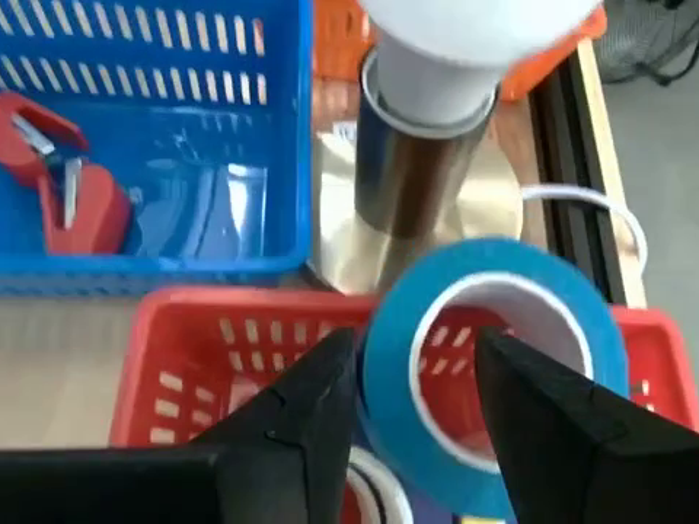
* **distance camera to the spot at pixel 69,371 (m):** 0.168
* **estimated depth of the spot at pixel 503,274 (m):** 0.109
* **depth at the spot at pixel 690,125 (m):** 1.467
